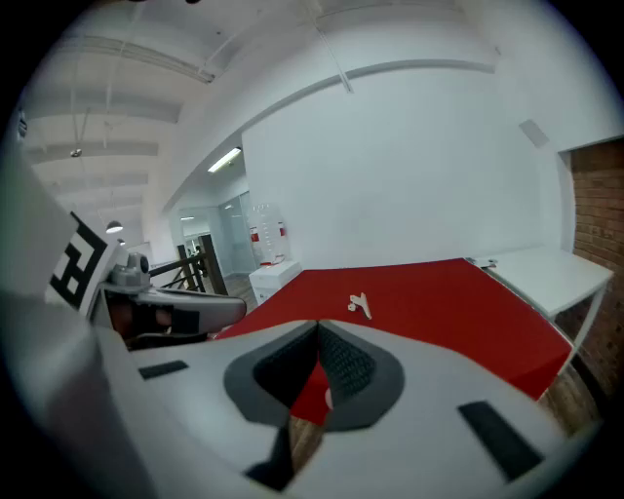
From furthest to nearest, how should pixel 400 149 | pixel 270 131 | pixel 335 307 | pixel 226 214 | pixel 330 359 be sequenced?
pixel 226 214, pixel 270 131, pixel 400 149, pixel 335 307, pixel 330 359

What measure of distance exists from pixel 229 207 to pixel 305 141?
14.188 feet

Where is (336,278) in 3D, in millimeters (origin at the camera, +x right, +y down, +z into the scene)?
(146, 195, 922)

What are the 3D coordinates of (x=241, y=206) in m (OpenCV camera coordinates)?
(-2.194, -1.261, 4.091)

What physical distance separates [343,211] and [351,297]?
0.606m

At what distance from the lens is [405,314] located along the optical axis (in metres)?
0.469

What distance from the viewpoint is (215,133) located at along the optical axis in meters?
1.277

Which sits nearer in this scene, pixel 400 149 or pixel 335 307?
pixel 335 307

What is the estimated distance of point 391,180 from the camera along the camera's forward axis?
80.7 cm

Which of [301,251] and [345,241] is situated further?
[301,251]

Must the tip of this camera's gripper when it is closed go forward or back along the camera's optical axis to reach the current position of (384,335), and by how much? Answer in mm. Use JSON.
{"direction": "back", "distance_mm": 30}

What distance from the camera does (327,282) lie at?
2.953 ft

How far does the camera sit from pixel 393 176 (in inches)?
31.38

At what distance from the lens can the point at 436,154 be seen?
650 millimetres

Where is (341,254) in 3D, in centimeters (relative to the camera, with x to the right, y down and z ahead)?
(20.0, 5.1, 104.7)

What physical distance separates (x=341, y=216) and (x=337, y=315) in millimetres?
652

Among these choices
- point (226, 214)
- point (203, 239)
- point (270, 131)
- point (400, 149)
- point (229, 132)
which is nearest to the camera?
point (400, 149)

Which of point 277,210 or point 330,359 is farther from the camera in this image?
point 277,210

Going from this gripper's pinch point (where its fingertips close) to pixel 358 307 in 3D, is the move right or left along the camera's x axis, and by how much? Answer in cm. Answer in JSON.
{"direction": "right", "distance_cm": 19.4}

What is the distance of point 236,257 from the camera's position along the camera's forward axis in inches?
183.11

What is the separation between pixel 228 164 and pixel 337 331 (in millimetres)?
4999

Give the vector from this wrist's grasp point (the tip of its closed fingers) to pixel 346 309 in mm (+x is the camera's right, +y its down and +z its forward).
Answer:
(146, 210, 486)

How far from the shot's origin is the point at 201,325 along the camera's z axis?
98 mm

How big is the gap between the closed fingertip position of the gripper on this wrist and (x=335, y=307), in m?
0.568

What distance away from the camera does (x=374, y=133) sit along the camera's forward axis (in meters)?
0.768

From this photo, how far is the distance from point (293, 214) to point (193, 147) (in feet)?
6.615

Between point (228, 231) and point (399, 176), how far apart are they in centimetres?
508.7
